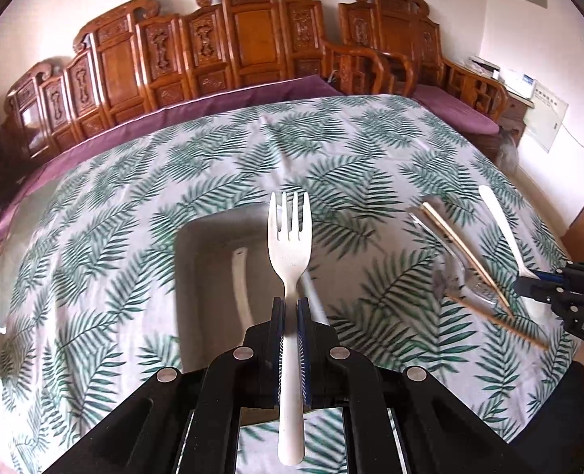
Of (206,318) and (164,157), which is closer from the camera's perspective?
(206,318)

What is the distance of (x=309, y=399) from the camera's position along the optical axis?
6.7 centimetres

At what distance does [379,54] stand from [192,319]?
0.892 metres

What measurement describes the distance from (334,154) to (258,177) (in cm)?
14.5

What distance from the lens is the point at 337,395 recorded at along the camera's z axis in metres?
0.067

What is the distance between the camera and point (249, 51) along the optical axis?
94.9 centimetres

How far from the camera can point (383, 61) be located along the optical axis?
2.035 feet

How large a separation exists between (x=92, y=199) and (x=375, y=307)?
547 mm

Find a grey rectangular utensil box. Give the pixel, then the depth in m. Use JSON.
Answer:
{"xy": [211, 252], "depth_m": 0.287}

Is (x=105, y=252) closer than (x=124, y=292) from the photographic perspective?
No

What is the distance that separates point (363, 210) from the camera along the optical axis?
1.094 feet

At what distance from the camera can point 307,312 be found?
0.110 metres

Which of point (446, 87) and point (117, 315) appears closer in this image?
point (117, 315)

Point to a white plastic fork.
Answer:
(289,248)

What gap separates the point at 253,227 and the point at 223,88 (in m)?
1.086

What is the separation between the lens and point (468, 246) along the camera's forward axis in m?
0.290

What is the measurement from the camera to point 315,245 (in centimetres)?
29.9

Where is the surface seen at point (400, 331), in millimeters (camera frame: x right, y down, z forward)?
(113, 98, 226)

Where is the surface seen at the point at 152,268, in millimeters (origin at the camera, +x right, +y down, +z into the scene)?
(-181, 39, 283)
